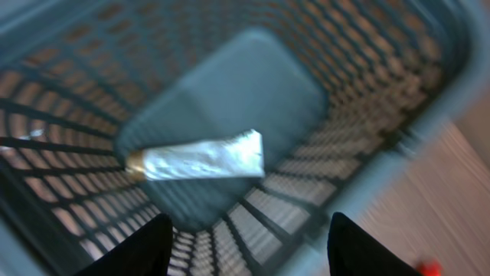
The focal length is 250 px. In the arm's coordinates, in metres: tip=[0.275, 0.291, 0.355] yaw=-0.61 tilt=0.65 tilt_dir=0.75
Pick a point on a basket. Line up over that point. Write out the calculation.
Basket: pixel (133, 75)
Spot straight below the gripper: (213, 192)
Error right in the picture ≈ -0.110 m
Error up in the picture ≈ 0.148 m
Picture right, in the arm's axes = (cos(yaw), sin(yaw)) = (cos(-0.61), sin(-0.61)) = (0.820, -0.573)
Picture up, in the arm's axes = (-sin(yaw), cos(yaw)) = (0.573, 0.820)
Move = error right × picture right + error up × picture up = -0.110 × (0.820, -0.573) + 0.148 × (0.573, 0.820) = (-0.005, 0.184) m
Target = tip + move = (0.275, 0.291) + (-0.005, 0.184) = (0.270, 0.475) m
Distance to move = √((-0.005)² + 0.184²) = 0.184 m
Lined up before the move (within 0.02 m)? 0.184 ≥ 0.02, so no
